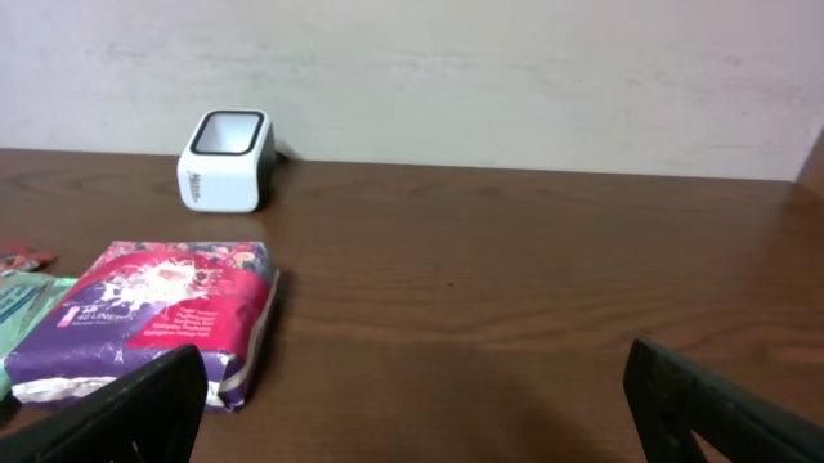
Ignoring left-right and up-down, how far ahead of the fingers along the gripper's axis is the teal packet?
0.19 meters
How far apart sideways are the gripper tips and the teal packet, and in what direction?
left by 0.28 meters
